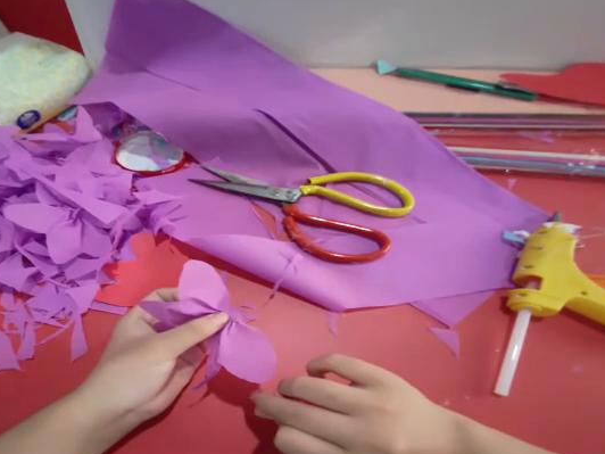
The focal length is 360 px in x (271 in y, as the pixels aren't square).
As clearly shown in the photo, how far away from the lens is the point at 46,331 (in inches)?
8.89

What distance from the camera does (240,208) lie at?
0.340m

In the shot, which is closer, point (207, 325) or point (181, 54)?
point (207, 325)

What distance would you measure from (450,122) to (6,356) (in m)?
0.460

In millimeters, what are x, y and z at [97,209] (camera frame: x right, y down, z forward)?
(-163, -21, 274)

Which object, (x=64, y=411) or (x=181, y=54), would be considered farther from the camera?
(x=181, y=54)

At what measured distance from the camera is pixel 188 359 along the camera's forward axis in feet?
0.687

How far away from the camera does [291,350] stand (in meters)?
0.248

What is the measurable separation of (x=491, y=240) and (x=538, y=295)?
0.074 m

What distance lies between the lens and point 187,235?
0.285 meters

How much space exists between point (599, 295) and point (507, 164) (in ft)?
0.570

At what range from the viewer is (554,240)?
32.6cm

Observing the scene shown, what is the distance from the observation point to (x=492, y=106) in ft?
1.352

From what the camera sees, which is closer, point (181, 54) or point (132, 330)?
point (132, 330)

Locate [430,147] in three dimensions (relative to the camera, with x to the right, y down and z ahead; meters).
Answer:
(0.107, -0.086, 0.385)

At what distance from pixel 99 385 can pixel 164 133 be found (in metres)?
0.300

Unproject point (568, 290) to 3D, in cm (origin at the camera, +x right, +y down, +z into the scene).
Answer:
(18.5, 6.5, 29.4)

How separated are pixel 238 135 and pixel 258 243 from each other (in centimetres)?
14.3

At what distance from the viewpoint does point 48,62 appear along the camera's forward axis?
0.388 m

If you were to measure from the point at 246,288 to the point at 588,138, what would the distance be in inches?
13.92

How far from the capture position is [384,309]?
0.283 metres
